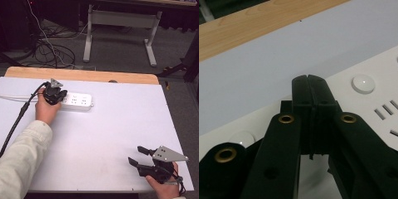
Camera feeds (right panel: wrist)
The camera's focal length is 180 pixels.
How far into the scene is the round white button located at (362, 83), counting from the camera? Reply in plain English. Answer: Approximately 11.8cm.
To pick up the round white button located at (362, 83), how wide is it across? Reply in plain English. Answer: It's about 1.5cm across.
